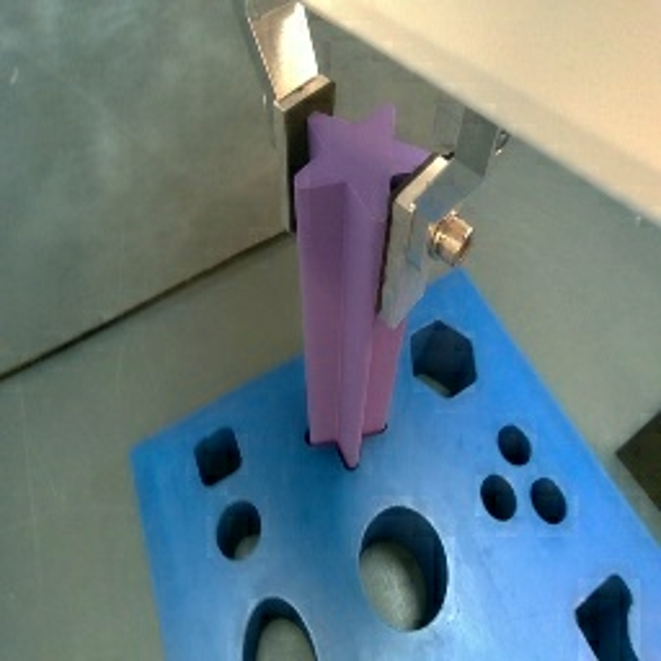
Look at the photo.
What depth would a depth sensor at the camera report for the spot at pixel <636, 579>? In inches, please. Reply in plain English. I'd say 8 inches.
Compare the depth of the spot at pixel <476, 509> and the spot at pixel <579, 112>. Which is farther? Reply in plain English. the spot at pixel <476, 509>
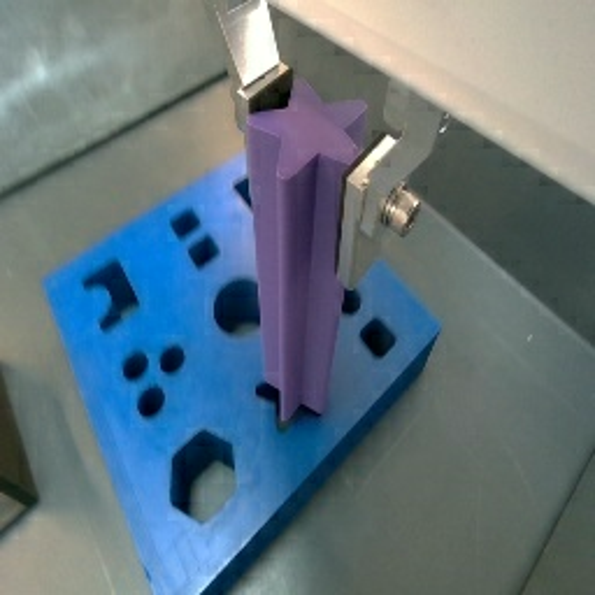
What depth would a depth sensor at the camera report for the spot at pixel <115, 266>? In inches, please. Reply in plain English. I'd say 12 inches.
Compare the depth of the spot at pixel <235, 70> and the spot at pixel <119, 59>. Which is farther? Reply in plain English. the spot at pixel <119, 59>
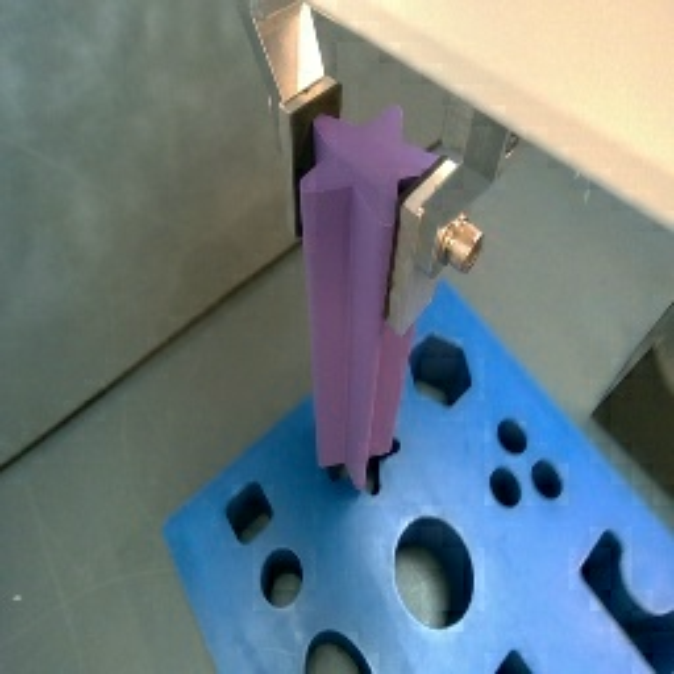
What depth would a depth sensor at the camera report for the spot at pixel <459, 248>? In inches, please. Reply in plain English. I'd say 4 inches.
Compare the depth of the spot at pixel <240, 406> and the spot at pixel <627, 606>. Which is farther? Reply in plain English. the spot at pixel <240, 406>
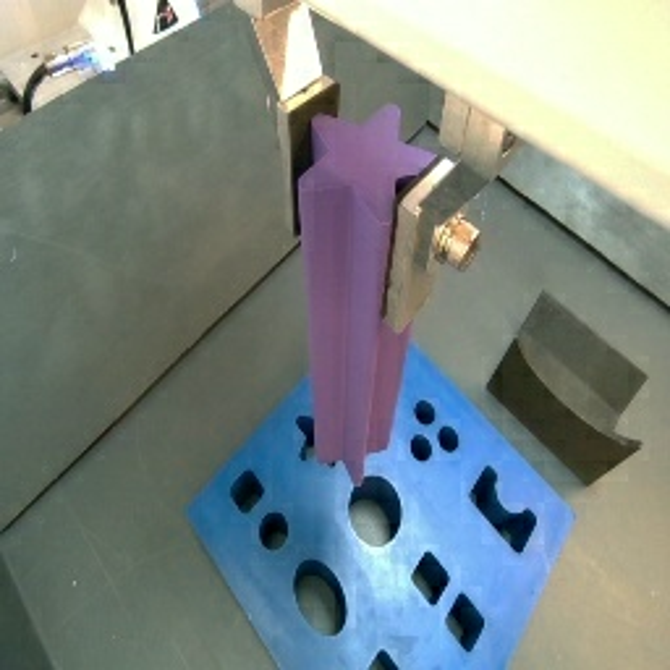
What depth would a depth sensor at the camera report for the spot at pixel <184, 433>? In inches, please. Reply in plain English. I'd say 16 inches.
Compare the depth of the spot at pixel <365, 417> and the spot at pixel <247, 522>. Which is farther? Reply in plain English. the spot at pixel <247, 522>
